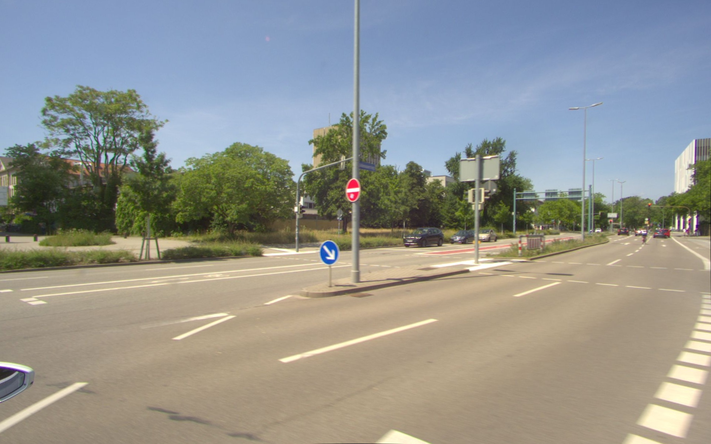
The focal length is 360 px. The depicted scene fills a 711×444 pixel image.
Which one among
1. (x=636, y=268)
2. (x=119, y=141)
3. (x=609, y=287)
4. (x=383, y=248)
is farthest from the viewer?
(x=119, y=141)

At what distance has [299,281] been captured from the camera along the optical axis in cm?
1120

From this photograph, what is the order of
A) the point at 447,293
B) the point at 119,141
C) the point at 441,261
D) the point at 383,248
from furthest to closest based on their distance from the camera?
1. the point at 119,141
2. the point at 383,248
3. the point at 441,261
4. the point at 447,293

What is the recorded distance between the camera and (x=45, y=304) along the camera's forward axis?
7.75m

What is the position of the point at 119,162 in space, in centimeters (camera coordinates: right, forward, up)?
(-3014, 4640, 817)

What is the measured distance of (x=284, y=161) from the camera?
29129mm

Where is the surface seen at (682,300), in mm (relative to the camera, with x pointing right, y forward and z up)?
(7008, 7804, -1486)

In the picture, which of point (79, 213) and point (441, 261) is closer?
point (441, 261)

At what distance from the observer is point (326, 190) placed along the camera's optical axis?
1627 inches

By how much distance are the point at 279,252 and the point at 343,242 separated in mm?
5115

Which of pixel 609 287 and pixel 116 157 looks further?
pixel 116 157

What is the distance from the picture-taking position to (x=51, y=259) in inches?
620

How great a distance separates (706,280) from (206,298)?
1404 centimetres

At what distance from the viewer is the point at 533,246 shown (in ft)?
64.5

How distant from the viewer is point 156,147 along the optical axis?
18621 millimetres

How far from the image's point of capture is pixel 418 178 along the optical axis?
2337 inches

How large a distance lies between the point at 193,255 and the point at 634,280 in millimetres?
19483

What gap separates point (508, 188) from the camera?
70.5 meters

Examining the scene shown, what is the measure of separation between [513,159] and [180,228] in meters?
63.3

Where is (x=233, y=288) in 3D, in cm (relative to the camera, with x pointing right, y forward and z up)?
(-330, 977, -156)

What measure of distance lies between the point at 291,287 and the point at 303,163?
3155 centimetres

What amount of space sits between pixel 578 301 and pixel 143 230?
39.0 m

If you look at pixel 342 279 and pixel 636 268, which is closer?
pixel 342 279
